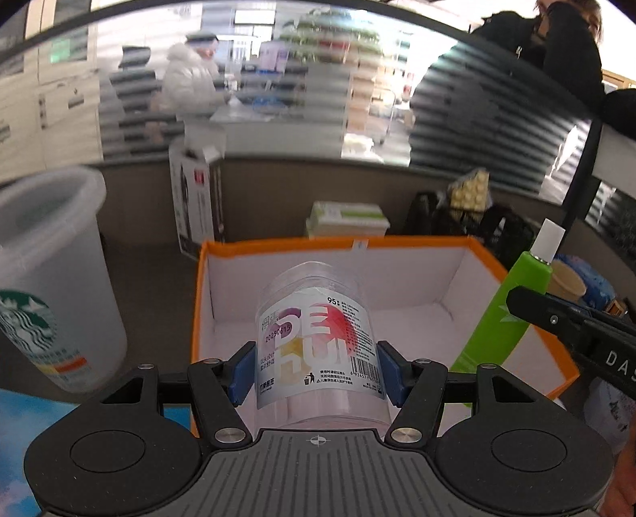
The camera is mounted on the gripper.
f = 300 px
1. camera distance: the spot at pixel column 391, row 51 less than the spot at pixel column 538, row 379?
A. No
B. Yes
A
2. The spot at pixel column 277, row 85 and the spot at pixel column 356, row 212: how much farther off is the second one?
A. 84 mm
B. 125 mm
A
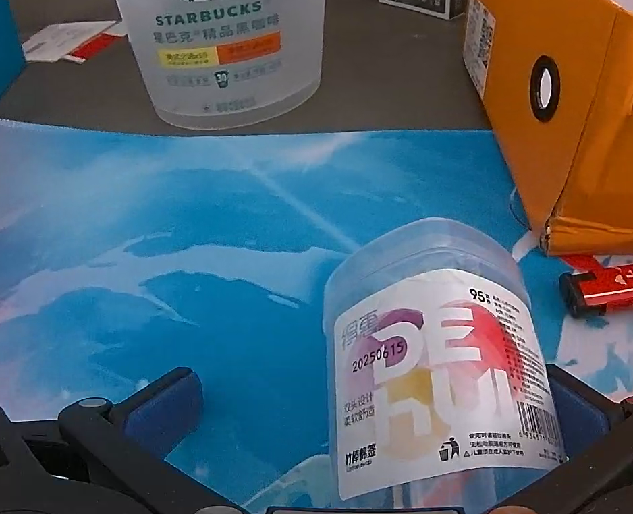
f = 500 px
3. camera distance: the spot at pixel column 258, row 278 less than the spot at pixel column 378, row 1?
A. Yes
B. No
A
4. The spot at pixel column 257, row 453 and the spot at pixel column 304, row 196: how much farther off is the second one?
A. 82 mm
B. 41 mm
A
